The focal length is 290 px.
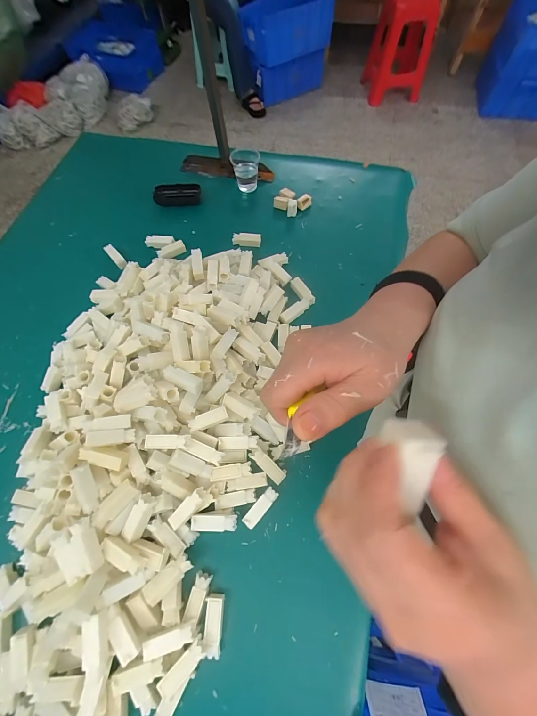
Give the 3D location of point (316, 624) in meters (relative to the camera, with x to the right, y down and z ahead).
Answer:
(0.063, 0.353, 0.381)

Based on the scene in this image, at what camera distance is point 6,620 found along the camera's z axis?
0.384 meters

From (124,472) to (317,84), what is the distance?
2.460 m

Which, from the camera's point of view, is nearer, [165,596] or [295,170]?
[165,596]

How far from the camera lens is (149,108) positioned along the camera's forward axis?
75.88 inches

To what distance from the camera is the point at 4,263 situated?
0.653 m

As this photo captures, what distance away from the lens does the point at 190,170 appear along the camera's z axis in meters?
0.731

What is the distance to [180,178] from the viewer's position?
2.358ft

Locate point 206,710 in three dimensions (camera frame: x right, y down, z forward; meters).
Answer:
(-0.077, 0.433, 0.353)

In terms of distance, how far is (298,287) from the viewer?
22.60 inches

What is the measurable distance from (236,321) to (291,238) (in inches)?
10.77

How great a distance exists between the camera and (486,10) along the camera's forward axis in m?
1.507

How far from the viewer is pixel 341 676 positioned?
360 millimetres

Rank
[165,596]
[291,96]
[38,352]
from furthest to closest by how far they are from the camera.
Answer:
[291,96]
[38,352]
[165,596]

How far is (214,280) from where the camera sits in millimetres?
551

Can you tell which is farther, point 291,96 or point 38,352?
point 291,96

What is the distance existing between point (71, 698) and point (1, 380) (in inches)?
19.55

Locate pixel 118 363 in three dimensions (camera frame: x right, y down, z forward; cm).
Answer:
(-24.2, 0.9, 46.4)

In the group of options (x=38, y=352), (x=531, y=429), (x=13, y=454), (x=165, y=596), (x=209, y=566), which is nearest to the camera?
(x=531, y=429)

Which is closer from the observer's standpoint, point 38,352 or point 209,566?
point 209,566

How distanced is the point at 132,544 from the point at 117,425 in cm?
15.9

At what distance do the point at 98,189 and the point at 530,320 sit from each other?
0.913 meters

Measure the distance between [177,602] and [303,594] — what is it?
167 mm
